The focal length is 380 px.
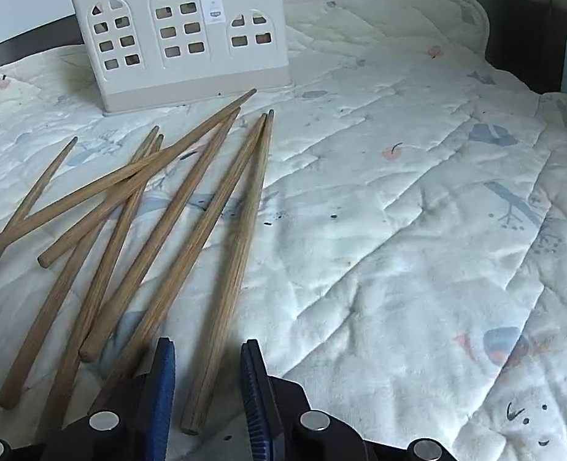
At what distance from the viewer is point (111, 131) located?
0.980 ft

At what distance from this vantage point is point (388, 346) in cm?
12.6

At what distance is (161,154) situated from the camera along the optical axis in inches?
9.63

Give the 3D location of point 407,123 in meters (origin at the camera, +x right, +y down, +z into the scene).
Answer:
(0.096, -0.080, 0.270)

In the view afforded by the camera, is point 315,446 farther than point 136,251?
No

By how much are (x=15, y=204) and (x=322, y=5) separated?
0.414 meters

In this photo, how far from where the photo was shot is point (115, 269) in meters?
0.162

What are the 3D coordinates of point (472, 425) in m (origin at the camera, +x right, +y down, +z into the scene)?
(0.064, 0.059, 0.099)

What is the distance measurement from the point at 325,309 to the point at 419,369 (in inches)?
1.69

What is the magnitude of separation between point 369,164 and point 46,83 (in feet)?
1.548

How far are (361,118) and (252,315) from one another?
0.196m

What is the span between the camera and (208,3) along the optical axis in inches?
11.16

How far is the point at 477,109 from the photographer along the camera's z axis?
0.967 feet

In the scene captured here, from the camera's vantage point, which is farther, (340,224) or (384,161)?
(384,161)

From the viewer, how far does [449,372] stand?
11.5 cm

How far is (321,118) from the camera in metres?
0.282

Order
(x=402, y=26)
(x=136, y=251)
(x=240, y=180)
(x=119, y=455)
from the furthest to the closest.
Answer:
(x=402, y=26) → (x=240, y=180) → (x=136, y=251) → (x=119, y=455)

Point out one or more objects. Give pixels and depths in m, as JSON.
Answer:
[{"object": "outermost chopstick", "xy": [235, 263], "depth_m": 0.157}]
